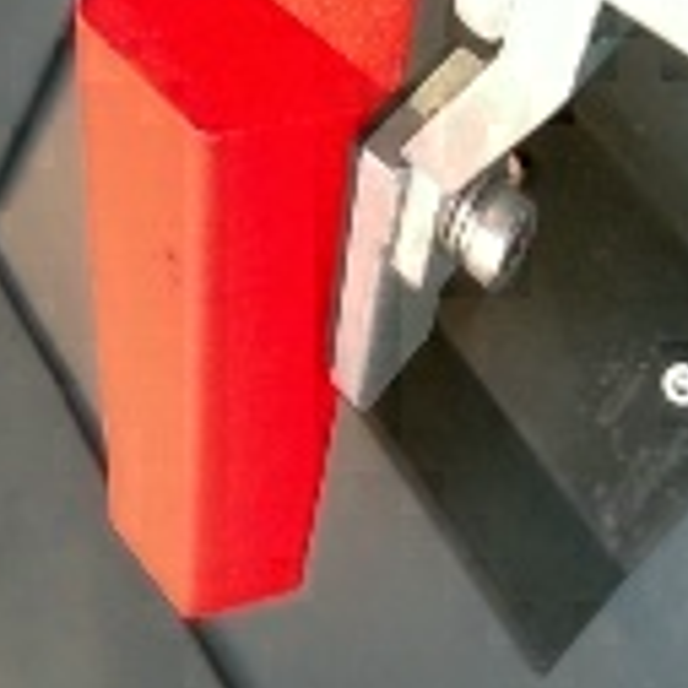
Q1. Can you tell how far the spot at pixel (295, 273) is from the camera? In mm, please. Leave out the unit.
A1. 120

Q2. Is the spot at pixel (121, 181) more remote from the camera than the spot at pixel (83, 409)? Write 1 for yes and 0 for no.
A2. 0

Q3. Need depth of the spot at pixel (235, 24) from the camera. In mm, please. Leave out the unit.
A3. 112

